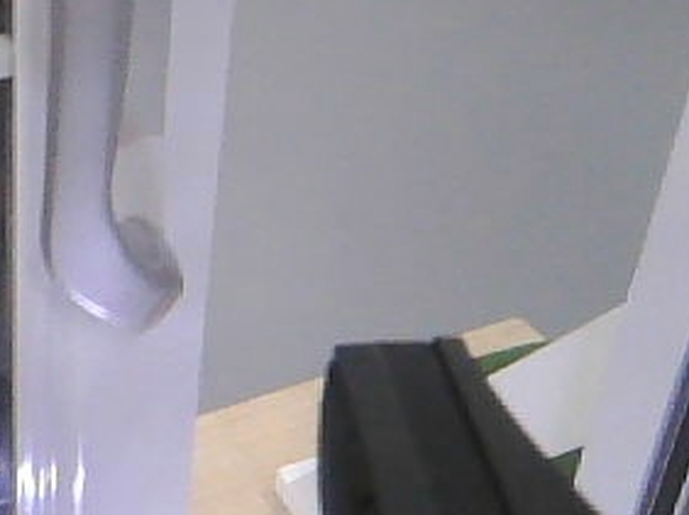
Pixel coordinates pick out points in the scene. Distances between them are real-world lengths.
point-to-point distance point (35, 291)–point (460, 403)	33.2 centimeters
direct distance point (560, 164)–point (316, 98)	42.8 centimeters
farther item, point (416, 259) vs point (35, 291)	point (416, 259)
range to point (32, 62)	36.9 centimeters
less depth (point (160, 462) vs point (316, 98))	point (160, 462)
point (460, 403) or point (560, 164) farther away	point (560, 164)
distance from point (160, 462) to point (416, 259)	130.4 centimeters
